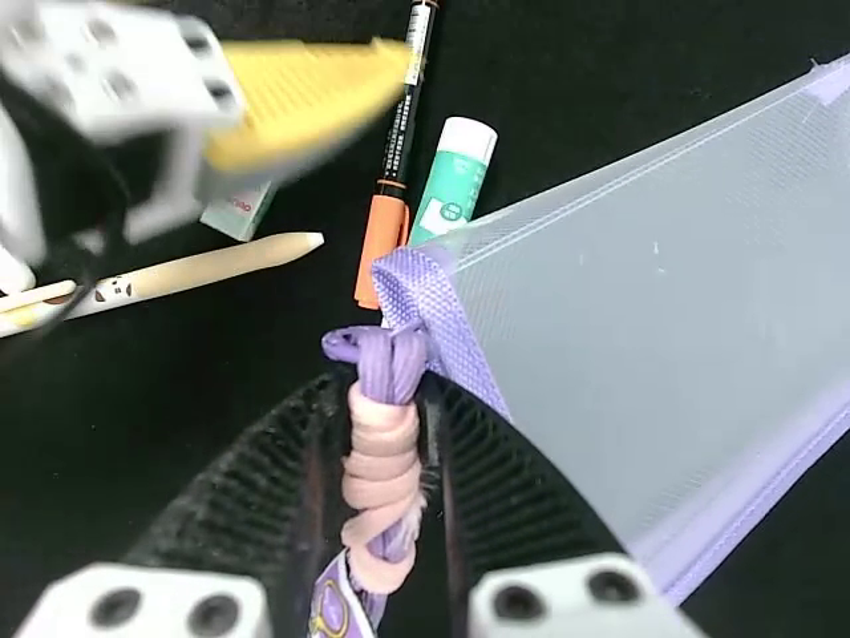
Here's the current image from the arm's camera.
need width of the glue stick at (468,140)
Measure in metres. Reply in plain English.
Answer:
Best guess: 0.019 m.
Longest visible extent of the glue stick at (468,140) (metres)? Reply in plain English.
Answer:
It's about 0.042 m long.
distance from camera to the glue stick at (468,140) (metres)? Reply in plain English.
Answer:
It's about 0.213 m away.
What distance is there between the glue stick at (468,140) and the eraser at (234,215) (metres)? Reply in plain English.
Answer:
I'd say 0.086 m.
